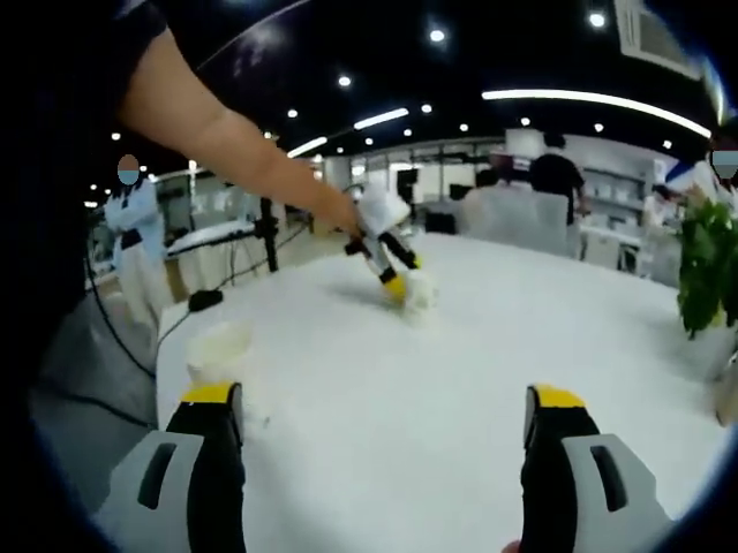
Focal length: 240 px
I need the depth offset of the spot at pixel <416, 142> relative to the spot at pixel <492, 250>, please. Roughly is fine. That's about 4.3m.
What is the Euclidean distance between the spot at pixel <378, 141> and the spot at pixel <416, 142>? Roughly is fine. About 0.9m apart.
How far is it from the spot at pixel <492, 250> over to the spot at pixel <499, 90>? Roughly is fine. Around 3.3m.
Estimate how far from the lens the spot at pixel <499, 90> is. Roughly is fine. Roughly 2.4m from the viewpoint.
please estimate depth for the spot at pixel <308, 266>
Roughly is fine. Around 0.7m.
Tell me which of the spot at pixel <212, 130> and the spot at pixel <378, 141> is more distant from the lens. Looks like the spot at pixel <378, 141>.
